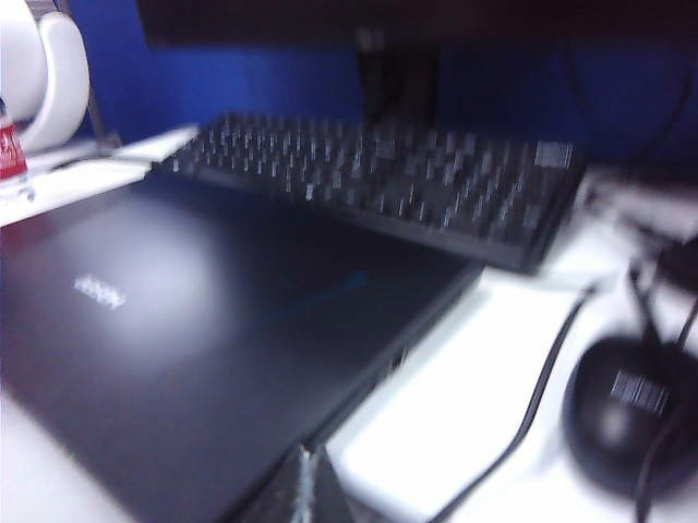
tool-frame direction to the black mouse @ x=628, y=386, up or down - Down
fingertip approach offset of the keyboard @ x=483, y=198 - 310 mm
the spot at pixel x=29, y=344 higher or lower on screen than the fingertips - Higher
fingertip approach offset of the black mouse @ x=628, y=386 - 91 mm
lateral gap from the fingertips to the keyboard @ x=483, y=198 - Right: 107 mm
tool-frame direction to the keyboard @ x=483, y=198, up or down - Down
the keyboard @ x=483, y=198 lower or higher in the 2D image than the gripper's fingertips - Higher
